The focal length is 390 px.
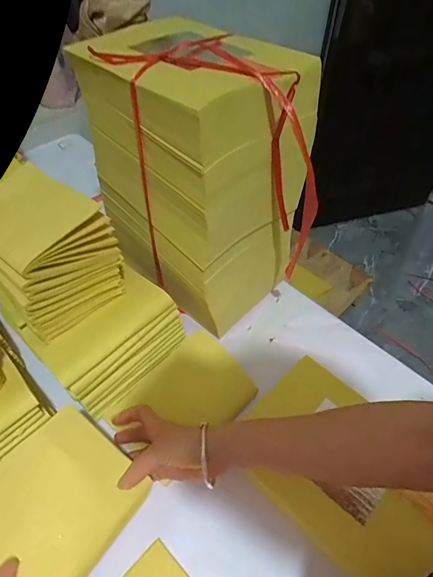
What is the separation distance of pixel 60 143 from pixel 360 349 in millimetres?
768

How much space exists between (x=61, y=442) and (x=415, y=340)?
161.0 cm

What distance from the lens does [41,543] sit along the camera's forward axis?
33.2 centimetres

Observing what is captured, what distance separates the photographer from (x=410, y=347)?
164.4 cm

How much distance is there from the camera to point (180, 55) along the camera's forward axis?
0.38 metres

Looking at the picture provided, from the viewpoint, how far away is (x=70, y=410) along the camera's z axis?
39.7cm

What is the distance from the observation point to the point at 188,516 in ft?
1.43

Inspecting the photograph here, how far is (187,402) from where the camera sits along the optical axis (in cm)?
47.8

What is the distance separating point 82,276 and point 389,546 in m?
0.42

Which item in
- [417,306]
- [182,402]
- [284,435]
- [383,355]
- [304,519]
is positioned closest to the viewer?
[284,435]

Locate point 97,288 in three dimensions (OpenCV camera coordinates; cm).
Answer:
(-14.4, 0.0, 47.1)

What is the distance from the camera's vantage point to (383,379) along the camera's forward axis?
20.85 inches

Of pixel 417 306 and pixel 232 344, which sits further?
pixel 417 306

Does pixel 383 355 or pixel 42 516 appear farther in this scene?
pixel 383 355

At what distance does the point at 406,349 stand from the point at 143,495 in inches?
60.54

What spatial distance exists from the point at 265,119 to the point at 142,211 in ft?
0.64

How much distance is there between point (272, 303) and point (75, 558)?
408 millimetres

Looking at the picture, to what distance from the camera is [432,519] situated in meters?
0.37

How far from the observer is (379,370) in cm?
53.7

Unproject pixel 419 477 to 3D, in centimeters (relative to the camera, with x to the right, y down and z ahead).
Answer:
(16.6, 15.5, 31.7)

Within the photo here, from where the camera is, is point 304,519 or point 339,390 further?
point 339,390

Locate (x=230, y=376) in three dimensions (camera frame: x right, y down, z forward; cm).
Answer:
(1.8, 10.9, 48.5)

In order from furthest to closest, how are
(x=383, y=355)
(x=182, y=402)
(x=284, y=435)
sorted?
(x=383, y=355) > (x=182, y=402) > (x=284, y=435)
